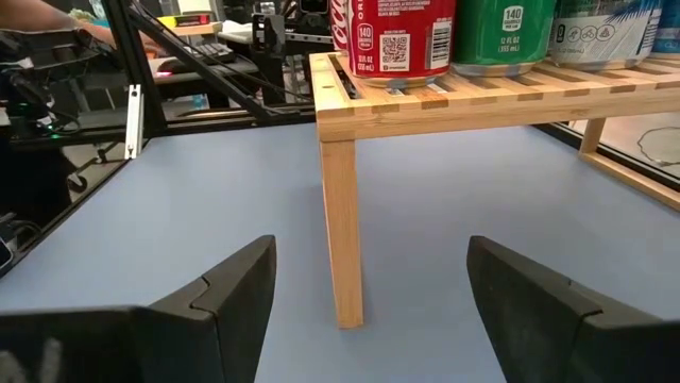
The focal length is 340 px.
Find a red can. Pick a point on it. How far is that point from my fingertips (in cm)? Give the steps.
Where the fingertips would meet: pixel (378, 251), depth ≈ 10.9 cm
Red can: pixel (400, 28), depth ≈ 18.9 cm
Ahead = object depth − fingertip depth = 18.9 − 10.9 = 8.0 cm
Right of the fingertips ≈ 2.0 cm
Down from the fingertips ≈ -11.0 cm
Total distance = √(ahead² + right² + down²) = √(8.0² + 2.0² + (-11.0)²) = 13.7 cm
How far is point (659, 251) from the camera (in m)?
0.309
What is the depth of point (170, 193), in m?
0.491
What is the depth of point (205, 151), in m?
0.640
